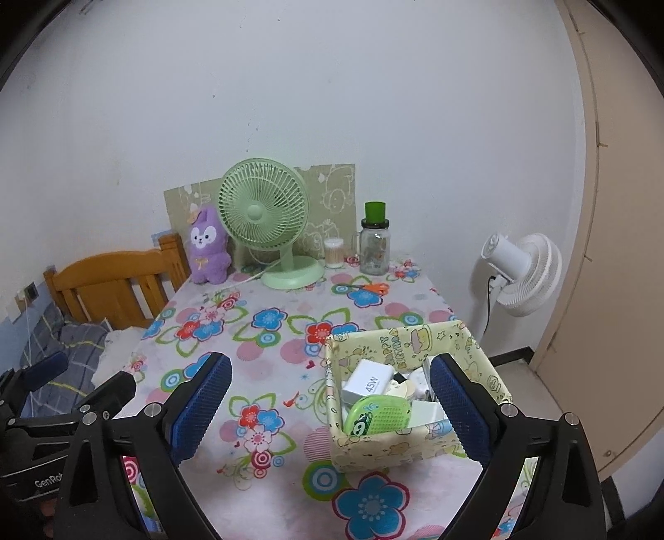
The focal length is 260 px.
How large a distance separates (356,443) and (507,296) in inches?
29.08

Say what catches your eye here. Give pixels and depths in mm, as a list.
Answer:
- white charger (367,384): 281 mm
- yellow paper box (419,440): 196 mm
- green case (380,416): 249 mm

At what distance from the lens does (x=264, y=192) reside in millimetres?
485

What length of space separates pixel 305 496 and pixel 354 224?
691mm

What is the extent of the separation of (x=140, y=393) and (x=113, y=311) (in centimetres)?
74.4

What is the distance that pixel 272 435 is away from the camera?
0.295 m

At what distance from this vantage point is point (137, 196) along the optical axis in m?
0.640

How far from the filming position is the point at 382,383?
0.918ft

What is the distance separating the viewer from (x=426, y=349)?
341mm

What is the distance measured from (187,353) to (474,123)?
39.26 inches

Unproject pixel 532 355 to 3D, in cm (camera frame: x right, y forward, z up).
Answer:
(118.0, 110.4, -41.2)

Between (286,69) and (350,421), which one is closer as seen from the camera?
(350,421)

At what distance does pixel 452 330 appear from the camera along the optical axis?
0.332m

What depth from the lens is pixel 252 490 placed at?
0.222 meters

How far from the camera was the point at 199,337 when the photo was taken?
484mm

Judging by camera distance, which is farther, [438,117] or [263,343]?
[438,117]

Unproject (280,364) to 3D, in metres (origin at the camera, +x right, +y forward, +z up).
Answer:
(-0.085, 0.417, -0.136)

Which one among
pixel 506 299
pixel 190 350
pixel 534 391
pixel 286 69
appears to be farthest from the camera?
pixel 534 391
